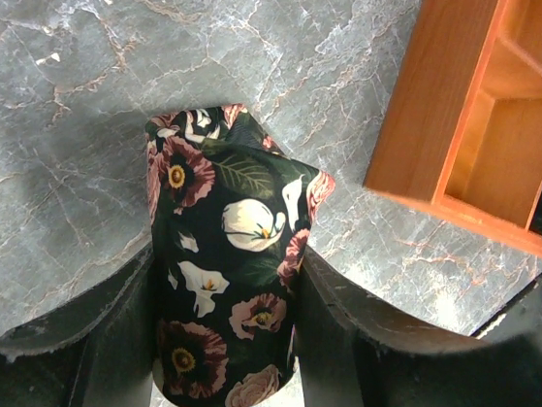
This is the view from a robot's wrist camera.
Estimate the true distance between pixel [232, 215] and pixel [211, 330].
Straight line: 32 millimetres.
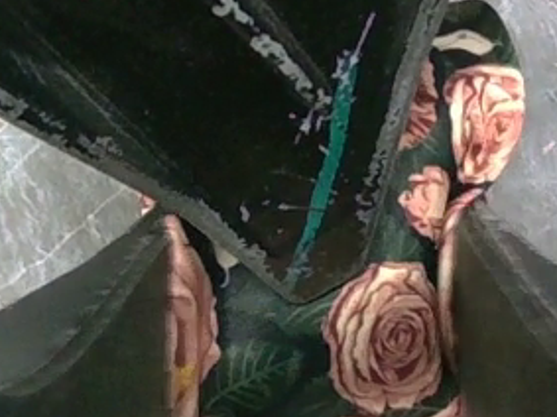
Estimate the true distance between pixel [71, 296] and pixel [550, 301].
Straight line: 53 millimetres.
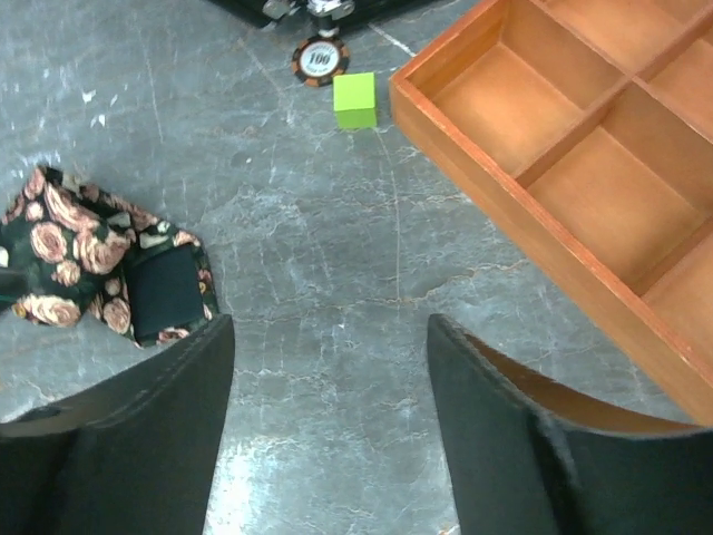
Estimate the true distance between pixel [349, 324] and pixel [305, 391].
Straight line: 47 millimetres.
